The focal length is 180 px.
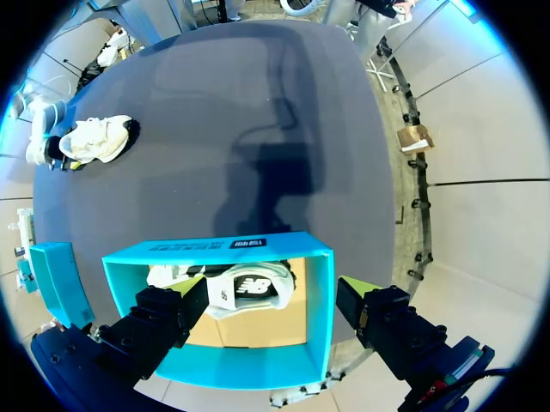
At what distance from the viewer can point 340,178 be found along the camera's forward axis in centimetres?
36.0

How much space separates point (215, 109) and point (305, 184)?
0.835 ft

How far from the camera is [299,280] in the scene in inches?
14.17

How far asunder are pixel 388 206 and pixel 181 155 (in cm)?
47.8

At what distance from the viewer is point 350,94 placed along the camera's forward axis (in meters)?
0.355

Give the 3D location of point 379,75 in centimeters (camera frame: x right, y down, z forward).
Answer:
(98.2, -124.8, 112.4)

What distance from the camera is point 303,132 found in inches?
13.82

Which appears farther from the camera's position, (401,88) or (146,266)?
(401,88)

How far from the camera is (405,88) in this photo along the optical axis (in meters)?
1.172

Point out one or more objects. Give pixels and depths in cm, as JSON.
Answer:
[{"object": "box", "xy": [314, 293], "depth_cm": 29.8}]

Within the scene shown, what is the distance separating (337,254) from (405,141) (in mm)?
1348

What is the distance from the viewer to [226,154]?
0.343 meters

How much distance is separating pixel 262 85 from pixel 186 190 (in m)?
0.285

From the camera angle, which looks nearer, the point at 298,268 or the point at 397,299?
the point at 397,299

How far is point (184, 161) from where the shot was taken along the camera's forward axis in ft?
1.108

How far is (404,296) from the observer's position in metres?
0.063

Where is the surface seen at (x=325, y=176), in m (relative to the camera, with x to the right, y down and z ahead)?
(0.105, -0.069, 0.358)

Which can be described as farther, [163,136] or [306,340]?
[306,340]
